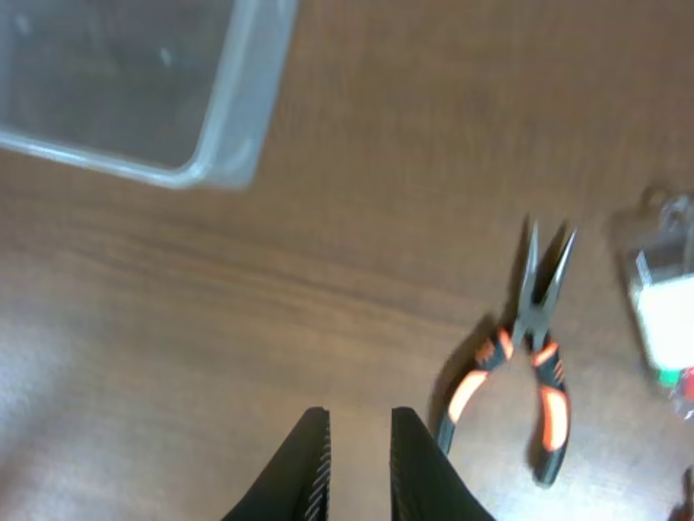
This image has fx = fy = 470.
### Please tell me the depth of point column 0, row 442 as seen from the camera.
0.37 metres.

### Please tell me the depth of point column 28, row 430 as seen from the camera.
0.36 metres.

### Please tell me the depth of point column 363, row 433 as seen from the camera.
0.33 metres.

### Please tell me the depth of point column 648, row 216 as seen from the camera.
0.30 metres.

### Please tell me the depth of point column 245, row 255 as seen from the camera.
0.34 metres.

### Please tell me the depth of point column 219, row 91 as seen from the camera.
0.34 metres.

